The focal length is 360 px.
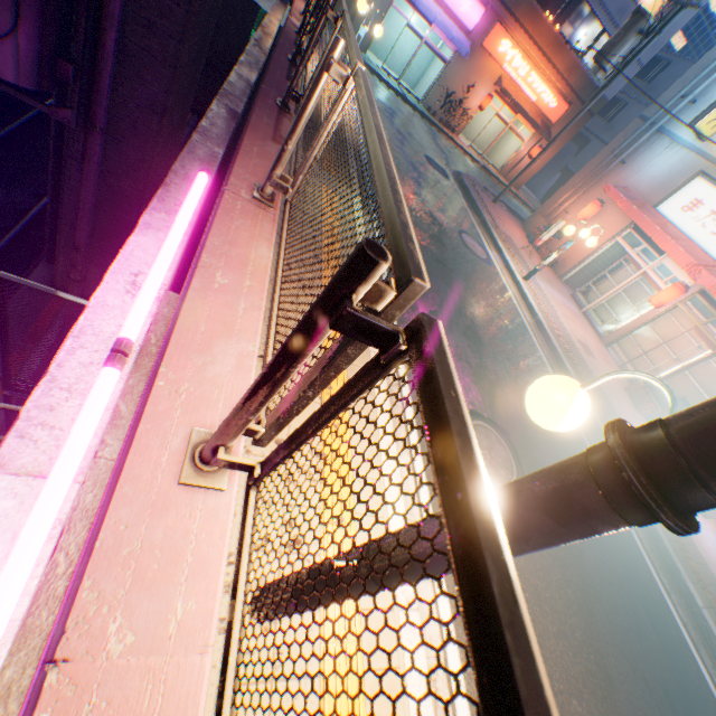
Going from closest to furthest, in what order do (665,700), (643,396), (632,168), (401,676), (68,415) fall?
1. (401,676)
2. (68,415)
3. (665,700)
4. (643,396)
5. (632,168)

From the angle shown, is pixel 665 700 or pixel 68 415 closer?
pixel 68 415

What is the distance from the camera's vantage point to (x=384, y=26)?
21531 millimetres

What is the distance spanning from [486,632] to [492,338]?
7899 millimetres

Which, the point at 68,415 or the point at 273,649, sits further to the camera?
the point at 273,649

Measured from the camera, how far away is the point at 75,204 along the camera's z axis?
7285 millimetres

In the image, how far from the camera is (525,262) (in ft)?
44.4

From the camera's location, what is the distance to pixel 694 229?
11984mm

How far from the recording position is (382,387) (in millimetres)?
4320

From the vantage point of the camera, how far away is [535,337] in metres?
9.67

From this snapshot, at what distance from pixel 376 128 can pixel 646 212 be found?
15.7 metres

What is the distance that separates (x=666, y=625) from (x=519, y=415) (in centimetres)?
361

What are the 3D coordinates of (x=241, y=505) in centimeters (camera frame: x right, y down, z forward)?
(-85, 107, 261)

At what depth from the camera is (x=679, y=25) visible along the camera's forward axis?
64.8 feet

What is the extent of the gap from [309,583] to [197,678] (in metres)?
0.68

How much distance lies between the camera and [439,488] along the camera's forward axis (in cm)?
68

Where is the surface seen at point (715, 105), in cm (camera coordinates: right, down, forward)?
(1161, -819, 1162)

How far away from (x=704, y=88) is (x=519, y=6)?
11.2 m

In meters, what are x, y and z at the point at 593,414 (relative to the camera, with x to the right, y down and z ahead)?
(5.42, 1.30, 8.23)

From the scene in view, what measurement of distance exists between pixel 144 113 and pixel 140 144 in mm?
569

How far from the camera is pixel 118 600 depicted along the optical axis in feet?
3.99

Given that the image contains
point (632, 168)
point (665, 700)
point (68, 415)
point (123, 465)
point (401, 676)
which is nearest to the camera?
point (401, 676)

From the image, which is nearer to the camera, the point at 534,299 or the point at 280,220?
the point at 280,220
